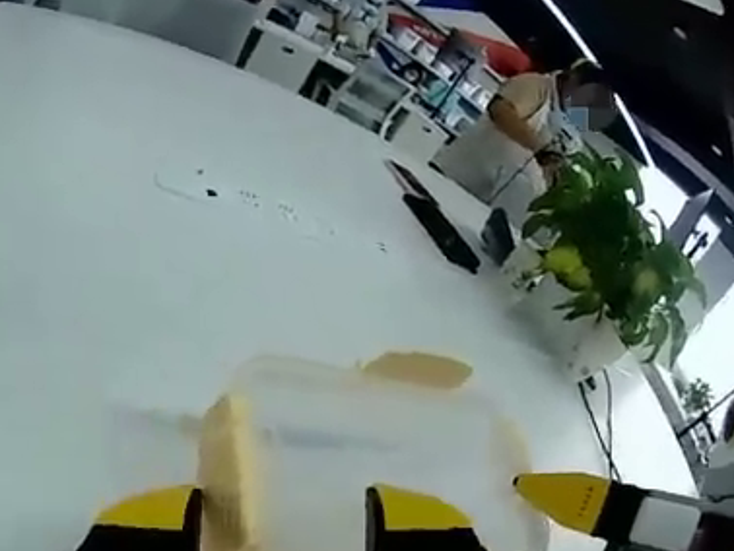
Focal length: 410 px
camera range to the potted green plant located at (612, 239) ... 53 cm
